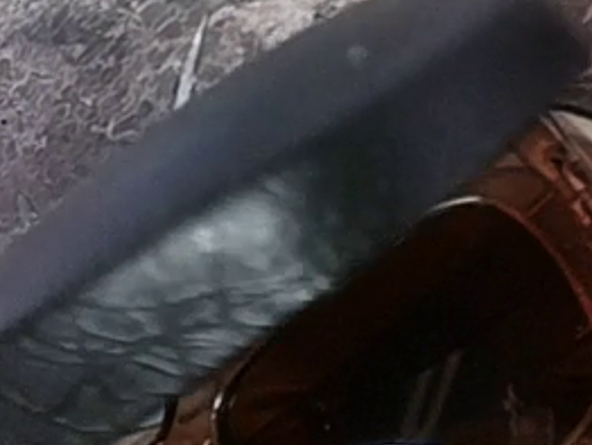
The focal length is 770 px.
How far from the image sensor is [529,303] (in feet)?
0.29

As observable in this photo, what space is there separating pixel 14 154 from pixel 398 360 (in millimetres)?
127

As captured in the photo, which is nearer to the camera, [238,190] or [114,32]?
[238,190]

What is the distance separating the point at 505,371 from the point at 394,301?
0.65 inches

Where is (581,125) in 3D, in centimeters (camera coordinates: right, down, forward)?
(3.5, -1.2, 9.1)

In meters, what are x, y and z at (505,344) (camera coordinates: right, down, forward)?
(0.025, 0.015, 0.091)

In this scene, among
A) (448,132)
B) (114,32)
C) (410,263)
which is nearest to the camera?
(448,132)

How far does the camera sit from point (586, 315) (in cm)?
8.6

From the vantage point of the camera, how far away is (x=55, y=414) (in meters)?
0.05

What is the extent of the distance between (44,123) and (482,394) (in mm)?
131

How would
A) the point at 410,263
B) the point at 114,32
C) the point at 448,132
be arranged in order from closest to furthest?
the point at 448,132 → the point at 410,263 → the point at 114,32

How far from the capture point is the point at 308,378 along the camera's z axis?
101 mm

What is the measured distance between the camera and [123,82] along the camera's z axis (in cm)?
16.8

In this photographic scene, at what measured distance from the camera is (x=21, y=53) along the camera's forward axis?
192mm

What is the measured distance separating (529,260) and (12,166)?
13.9 cm

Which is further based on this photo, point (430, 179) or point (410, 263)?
point (410, 263)

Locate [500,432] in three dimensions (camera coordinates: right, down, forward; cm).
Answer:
(2.5, 2.6, 9.1)

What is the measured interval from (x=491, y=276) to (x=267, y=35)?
3.03 inches

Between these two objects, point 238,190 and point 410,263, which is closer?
point 238,190

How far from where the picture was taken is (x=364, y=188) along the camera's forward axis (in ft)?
0.15

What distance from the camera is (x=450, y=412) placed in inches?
3.67

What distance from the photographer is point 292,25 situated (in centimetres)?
14.5

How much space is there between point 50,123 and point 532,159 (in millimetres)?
126
